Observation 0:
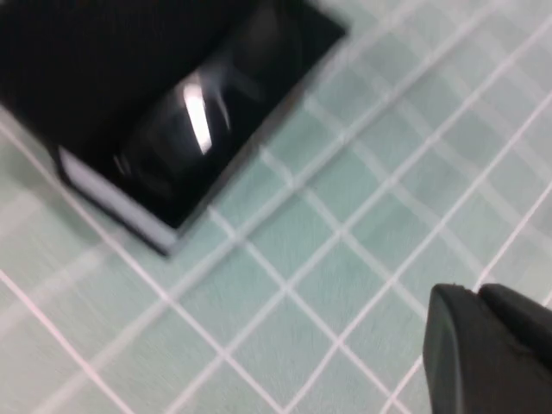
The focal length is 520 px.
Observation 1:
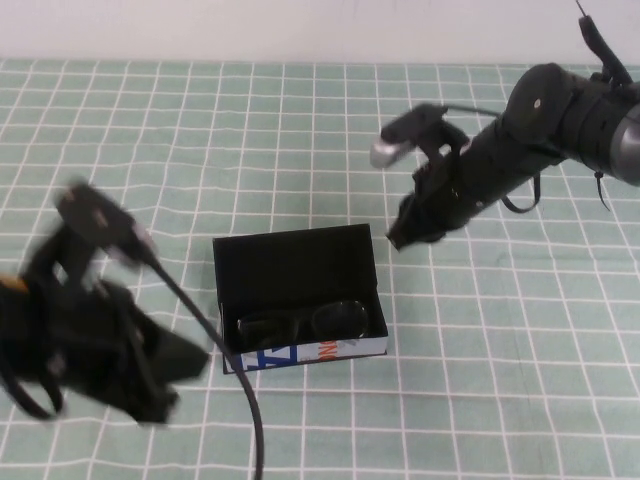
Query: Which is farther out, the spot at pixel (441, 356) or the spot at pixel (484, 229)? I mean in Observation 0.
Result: the spot at pixel (484, 229)
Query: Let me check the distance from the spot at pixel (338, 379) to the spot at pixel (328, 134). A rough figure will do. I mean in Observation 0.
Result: 139 mm
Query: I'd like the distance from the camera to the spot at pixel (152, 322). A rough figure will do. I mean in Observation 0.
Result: 250 mm
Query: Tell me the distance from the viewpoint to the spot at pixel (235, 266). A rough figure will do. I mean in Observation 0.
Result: 268 mm
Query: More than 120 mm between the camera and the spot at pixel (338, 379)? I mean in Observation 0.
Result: yes
